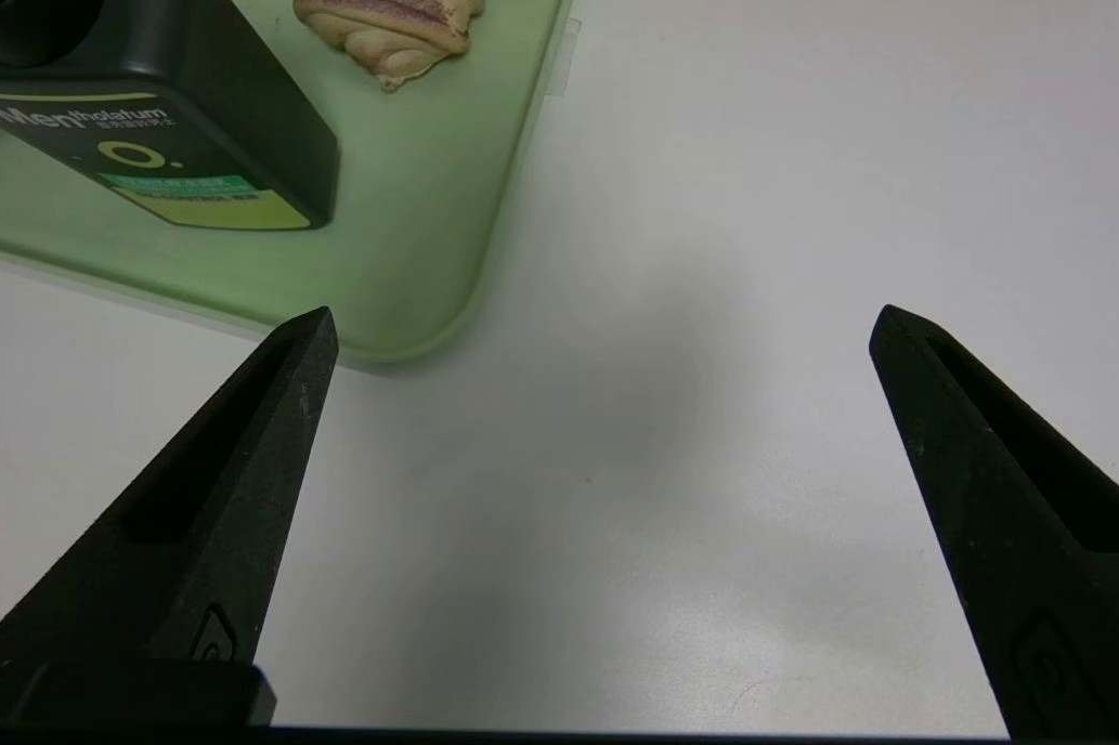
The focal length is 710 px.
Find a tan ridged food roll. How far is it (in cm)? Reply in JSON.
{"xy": [392, 12], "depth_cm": 22.0}
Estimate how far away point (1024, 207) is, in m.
0.23
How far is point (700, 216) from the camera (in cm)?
23.9
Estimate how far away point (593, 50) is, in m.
0.25
